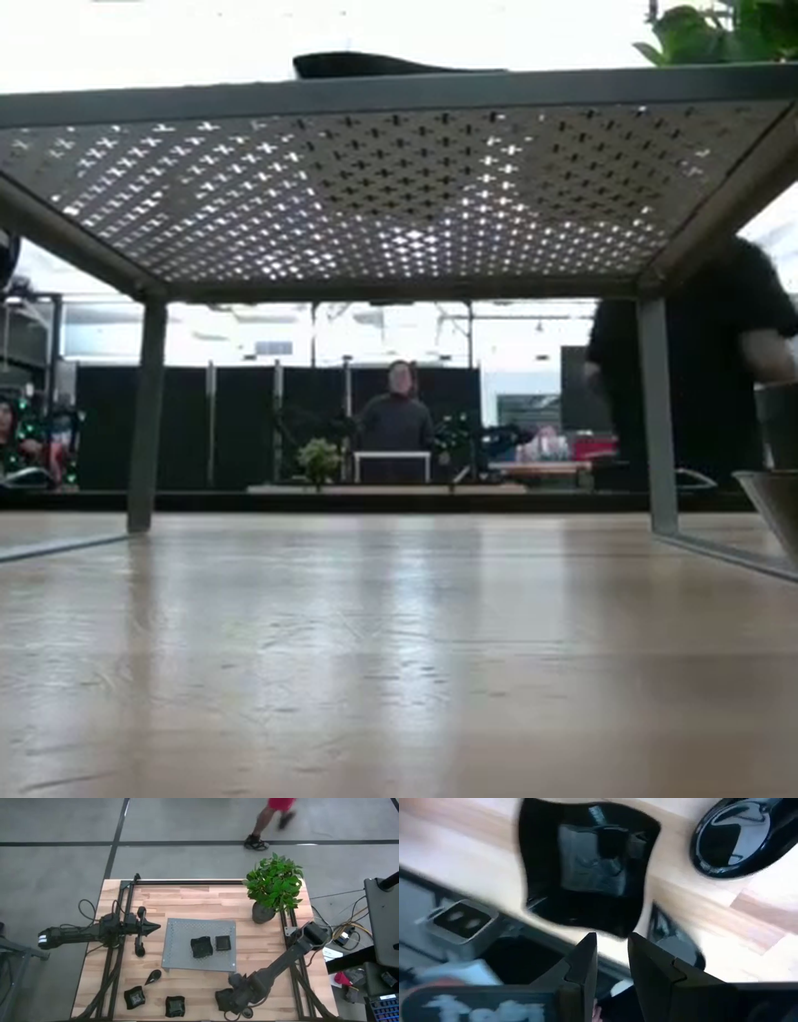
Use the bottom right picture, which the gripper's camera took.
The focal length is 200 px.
Determine the axial distance between the fingertips and the wavy-edged plate at <585, 869>. Measure in centimetres.
approx. 7.1cm
Is the wavy-edged plate at <585, 869> to the gripper's left or to its right?
left
Is moving up or moving down in the wrist cam view what aims the gripper at the wavy-edged plate at <585, 869>?
up
